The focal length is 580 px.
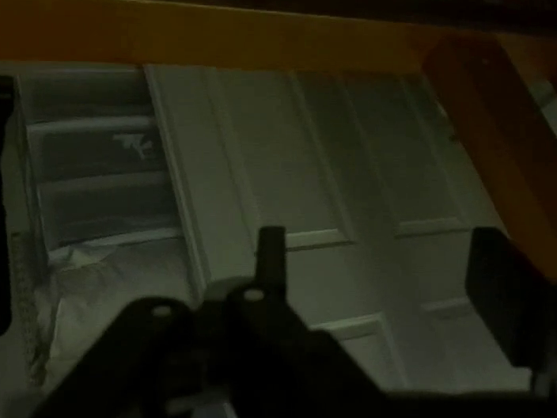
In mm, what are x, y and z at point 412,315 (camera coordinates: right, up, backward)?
(319, -254, -1396)

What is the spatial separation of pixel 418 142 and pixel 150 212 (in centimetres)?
77.7

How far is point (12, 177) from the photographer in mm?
1639

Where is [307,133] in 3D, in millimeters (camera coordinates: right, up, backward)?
(77, 203, -1554)

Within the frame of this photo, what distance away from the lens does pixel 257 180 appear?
56.53 inches

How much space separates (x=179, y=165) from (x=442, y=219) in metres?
0.713

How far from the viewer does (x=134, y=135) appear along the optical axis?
161.9cm

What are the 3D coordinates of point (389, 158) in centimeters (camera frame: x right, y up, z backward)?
(30.6, 13.9, -160.3)

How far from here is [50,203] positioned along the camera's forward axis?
147.8 cm

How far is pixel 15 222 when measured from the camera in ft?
5.260

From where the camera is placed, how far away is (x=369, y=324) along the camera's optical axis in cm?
134.5

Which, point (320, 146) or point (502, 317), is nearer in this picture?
point (502, 317)

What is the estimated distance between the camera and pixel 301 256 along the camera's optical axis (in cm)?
136.3

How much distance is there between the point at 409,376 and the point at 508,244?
1.247 m

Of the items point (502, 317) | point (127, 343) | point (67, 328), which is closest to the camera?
point (127, 343)

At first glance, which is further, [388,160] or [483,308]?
[388,160]

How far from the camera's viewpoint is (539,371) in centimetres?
13.1

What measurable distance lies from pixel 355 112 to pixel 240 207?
0.493m

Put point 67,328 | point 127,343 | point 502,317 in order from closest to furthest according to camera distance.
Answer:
point 127,343 < point 502,317 < point 67,328

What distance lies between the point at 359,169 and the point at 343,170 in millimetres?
50

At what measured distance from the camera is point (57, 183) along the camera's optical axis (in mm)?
1505

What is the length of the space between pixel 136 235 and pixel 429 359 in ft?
2.549

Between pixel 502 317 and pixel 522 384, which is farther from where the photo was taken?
pixel 522 384
